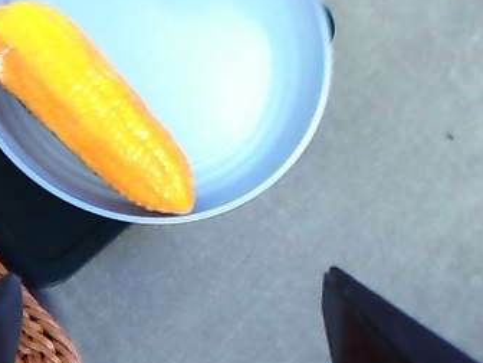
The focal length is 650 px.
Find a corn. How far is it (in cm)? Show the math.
Location: (84, 105)
Endpoints: (62, 141), (122, 77)
Span in pixels = √((122 - 62)² + (141 - 77)²) = 88 px
Physical span ≈ 4.5 cm
Depth = focal length × physical span / span in pixels = 650 × 4.5 / 88 = 33.2 cm
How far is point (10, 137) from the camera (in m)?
0.342
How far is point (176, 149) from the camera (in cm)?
33.9
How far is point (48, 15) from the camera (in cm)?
34.3
